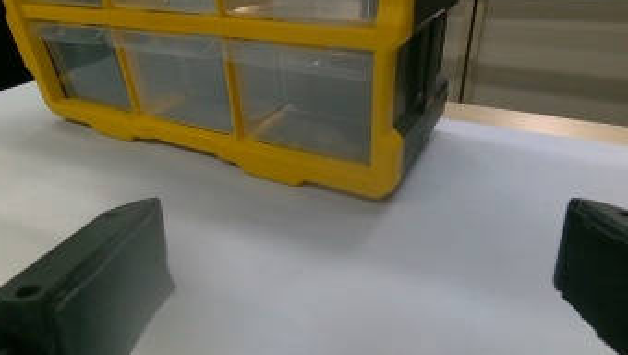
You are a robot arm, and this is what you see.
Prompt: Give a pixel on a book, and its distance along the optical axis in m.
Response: not found

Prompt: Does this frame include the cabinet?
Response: yes

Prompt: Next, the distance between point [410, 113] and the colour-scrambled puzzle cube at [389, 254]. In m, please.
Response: not in this picture

